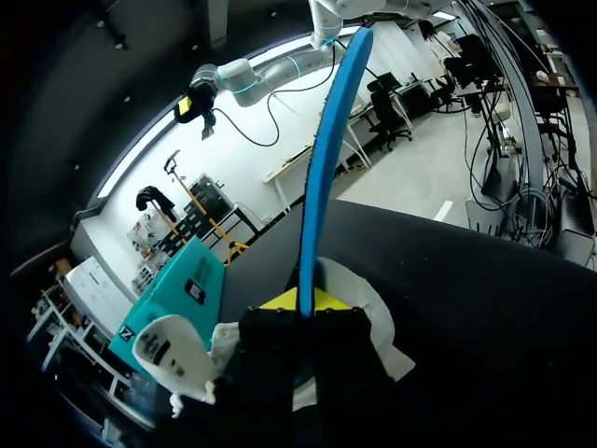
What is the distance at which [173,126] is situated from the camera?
7.905 ft

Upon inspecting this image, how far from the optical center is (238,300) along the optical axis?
39.3 centimetres

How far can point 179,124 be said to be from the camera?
2.44 metres

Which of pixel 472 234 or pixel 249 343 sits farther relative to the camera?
pixel 472 234

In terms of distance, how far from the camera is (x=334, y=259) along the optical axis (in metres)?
0.31

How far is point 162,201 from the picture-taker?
207.7cm

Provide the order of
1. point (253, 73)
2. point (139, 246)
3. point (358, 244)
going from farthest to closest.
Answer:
point (139, 246) → point (253, 73) → point (358, 244)

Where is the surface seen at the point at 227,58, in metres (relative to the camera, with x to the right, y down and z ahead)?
(-1.239, -2.520, 2.154)

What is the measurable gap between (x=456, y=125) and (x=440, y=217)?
204.7 cm

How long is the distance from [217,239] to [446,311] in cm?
327.7

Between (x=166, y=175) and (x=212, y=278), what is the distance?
294.2 cm

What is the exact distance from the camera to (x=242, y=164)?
9.403 ft

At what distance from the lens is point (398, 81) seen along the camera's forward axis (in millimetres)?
3187

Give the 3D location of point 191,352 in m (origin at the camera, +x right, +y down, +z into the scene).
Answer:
(-0.094, 0.111, 0.113)

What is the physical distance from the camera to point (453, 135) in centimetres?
189.2

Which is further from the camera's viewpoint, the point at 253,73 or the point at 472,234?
the point at 253,73

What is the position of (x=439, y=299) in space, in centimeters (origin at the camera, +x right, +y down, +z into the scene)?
(13.0, 7.9, 14.6)

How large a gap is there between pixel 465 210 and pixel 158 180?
150.79 inches

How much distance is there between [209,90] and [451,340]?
668 millimetres

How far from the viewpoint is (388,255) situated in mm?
244

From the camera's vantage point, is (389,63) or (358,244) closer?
(358,244)

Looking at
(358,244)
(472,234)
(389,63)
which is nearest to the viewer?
(472,234)

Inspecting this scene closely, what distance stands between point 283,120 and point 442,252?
3.22m
